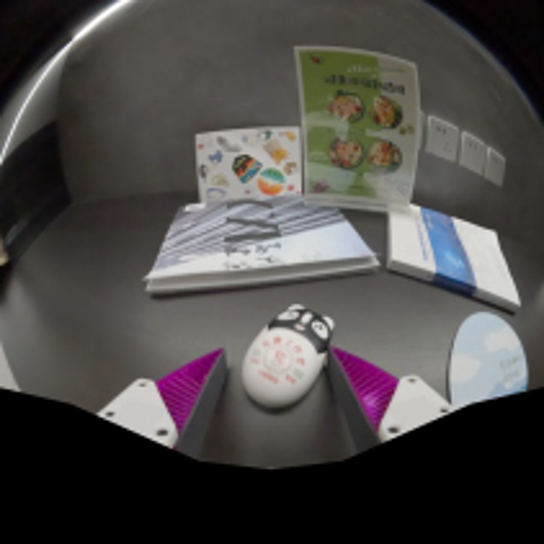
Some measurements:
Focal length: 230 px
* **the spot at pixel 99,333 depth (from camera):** 209 mm
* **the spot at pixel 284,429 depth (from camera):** 149 mm
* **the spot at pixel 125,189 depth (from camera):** 528 mm
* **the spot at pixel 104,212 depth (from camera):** 487 mm
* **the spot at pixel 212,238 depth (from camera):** 326 mm
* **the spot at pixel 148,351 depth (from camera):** 200 mm
